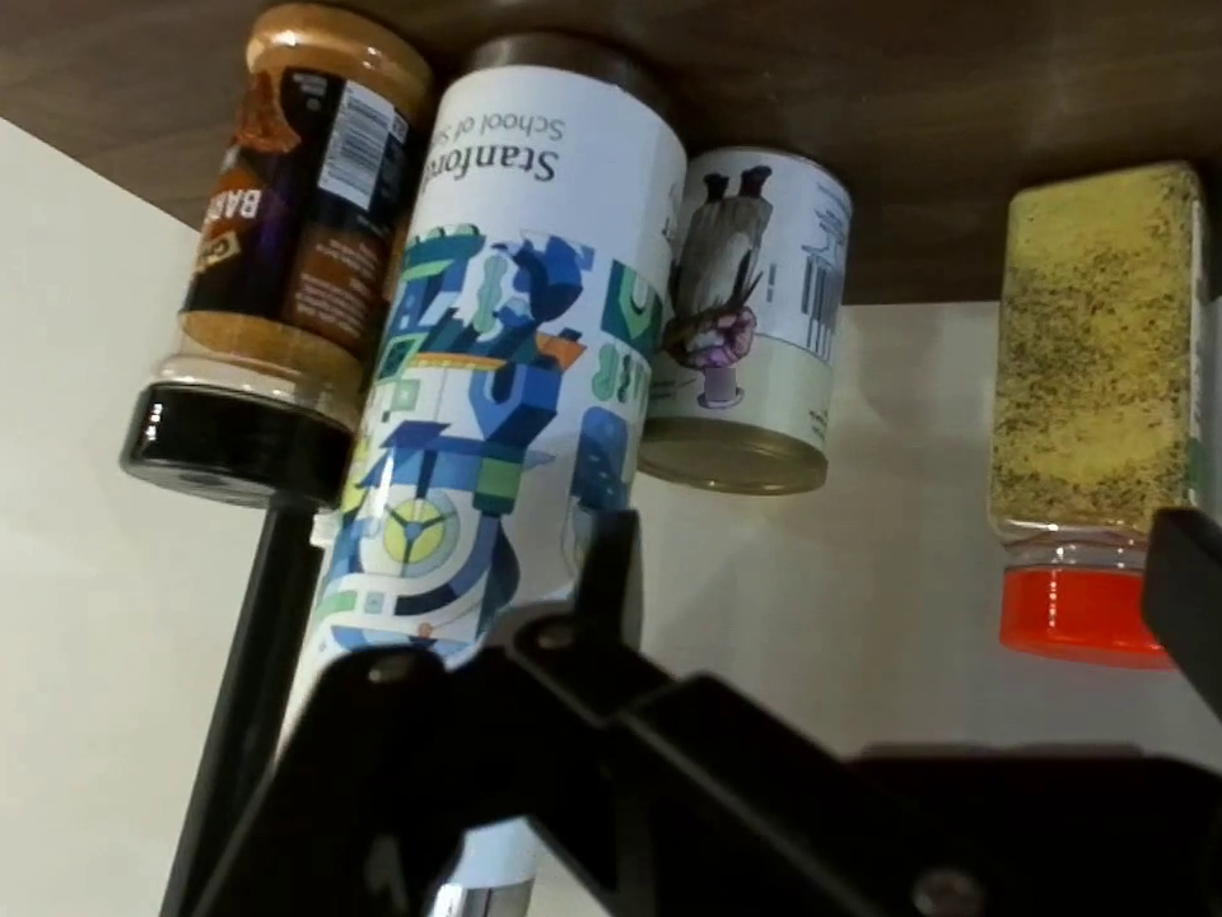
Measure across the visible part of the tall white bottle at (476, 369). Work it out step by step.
Physical size ~ 7.1 cm
Edges: (380, 346), (644, 410)
Size in pixels = sqrt((644 - 380)**2 + (410 - 346)**2) = 272 px
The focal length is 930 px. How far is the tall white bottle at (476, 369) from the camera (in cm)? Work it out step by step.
Depth = focal length * physical size / size in pixels = 930 * 7.1 / 272 = 24.3 cm
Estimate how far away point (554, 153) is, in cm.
25.1
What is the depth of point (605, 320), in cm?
25.0
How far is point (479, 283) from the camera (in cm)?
23.9
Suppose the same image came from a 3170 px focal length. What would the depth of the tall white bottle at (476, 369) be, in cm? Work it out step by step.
Depth = focal length * physical size / size in pixels = 3170 * 7.1 / 272 = 82.7 cm
